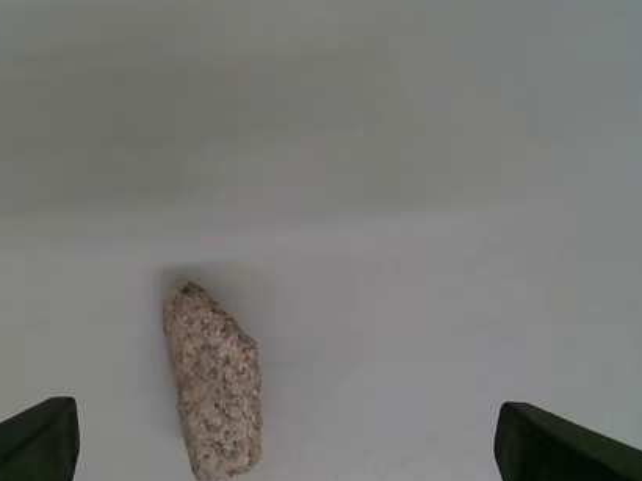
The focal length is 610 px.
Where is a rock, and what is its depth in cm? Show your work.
Position in the image: (213, 358)
Endpoints: (201, 288), (234, 475)
Span in the image = √((234 − 201)² + (475 − 288)²) = 190 px
True span ≈ 6.7 cm
Depth = focal length × true span / span in the image = 610 × 6.7 / 190 = 21.5 cm
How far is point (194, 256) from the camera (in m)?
0.235
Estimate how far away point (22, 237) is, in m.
0.233
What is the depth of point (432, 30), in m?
0.238
